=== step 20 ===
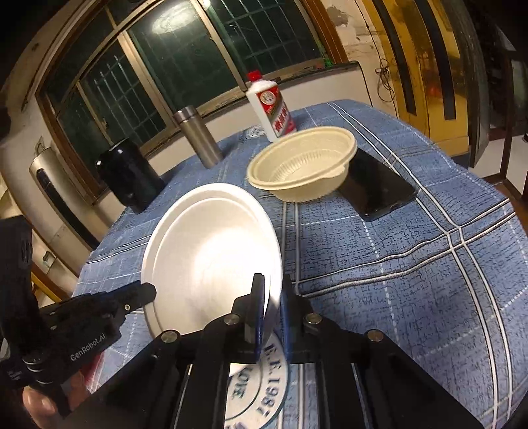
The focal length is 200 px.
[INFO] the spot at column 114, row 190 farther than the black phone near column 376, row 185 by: 28.1 centimeters
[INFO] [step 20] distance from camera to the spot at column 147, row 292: 15.6 centimeters
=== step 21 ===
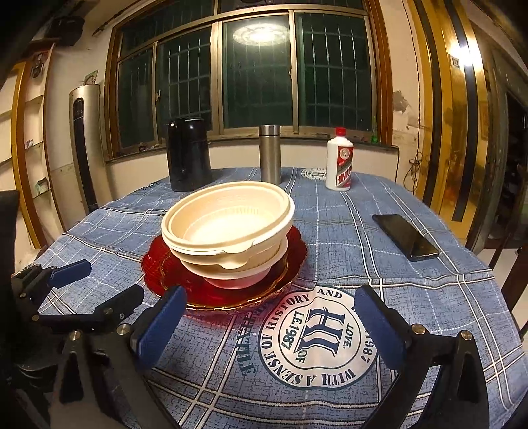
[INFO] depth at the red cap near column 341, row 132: 50.7 centimeters
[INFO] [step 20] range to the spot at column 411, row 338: 9.8 centimeters
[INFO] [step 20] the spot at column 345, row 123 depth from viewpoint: 37.7 centimeters
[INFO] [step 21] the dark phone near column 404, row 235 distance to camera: 31.5 centimeters
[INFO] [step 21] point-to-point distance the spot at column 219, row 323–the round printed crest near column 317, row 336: 9.9 centimeters
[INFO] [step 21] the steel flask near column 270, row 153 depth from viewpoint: 58.5 centimeters
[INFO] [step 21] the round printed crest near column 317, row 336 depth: 16.5 centimeters
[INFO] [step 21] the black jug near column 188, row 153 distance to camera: 56.7 centimeters
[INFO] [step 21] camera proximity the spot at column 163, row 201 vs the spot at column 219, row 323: the spot at column 219, row 323
